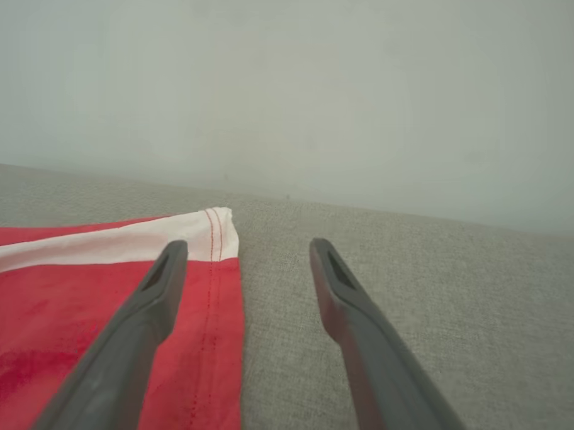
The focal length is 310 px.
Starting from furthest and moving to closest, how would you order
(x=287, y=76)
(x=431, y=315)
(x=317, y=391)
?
(x=287, y=76), (x=431, y=315), (x=317, y=391)

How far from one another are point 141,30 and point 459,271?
44.6 cm

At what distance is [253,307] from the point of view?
0.540 feet

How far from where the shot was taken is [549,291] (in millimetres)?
180

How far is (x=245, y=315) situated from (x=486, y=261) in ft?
0.52

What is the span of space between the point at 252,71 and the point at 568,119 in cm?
34.4

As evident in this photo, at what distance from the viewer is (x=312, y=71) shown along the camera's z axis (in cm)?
37.3

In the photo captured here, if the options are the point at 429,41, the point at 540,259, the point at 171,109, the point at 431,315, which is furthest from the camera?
the point at 171,109

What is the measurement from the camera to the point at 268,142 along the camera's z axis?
42.7 centimetres

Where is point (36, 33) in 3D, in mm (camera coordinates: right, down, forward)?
(-364, -267, 425)

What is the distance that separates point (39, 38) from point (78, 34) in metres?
0.07

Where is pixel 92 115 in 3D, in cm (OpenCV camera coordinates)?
(-30.5, -15.7, 46.9)

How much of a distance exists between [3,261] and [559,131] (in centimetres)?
50.4

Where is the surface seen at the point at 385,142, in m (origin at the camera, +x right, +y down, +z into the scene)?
(0.119, -0.088, 0.392)

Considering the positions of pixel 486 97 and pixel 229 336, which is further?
pixel 486 97

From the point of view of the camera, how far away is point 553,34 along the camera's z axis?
30.6 centimetres

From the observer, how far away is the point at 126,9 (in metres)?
0.39

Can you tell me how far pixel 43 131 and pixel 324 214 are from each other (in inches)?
20.81

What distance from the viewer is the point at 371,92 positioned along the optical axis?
14.52 inches

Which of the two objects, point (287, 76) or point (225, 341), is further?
point (287, 76)

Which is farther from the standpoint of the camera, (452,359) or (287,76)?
(287,76)

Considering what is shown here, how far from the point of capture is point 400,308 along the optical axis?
16.6 cm

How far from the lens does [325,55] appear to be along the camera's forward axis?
0.36 metres
